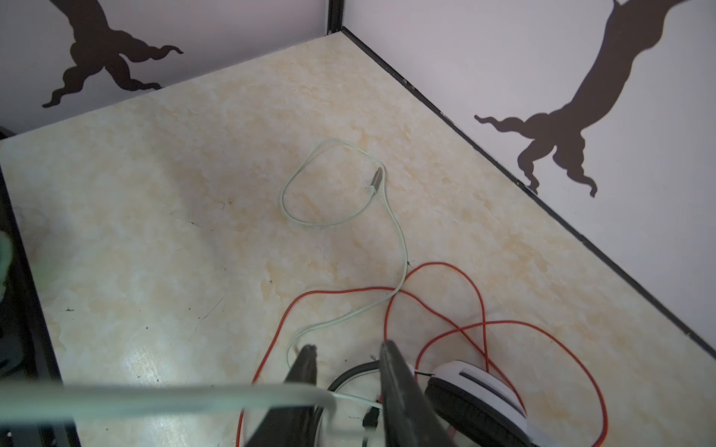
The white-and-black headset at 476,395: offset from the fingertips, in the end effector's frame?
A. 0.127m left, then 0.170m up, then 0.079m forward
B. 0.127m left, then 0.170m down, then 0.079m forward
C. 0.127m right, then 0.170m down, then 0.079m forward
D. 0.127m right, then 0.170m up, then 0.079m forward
C.

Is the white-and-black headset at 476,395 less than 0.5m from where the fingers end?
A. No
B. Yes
B.

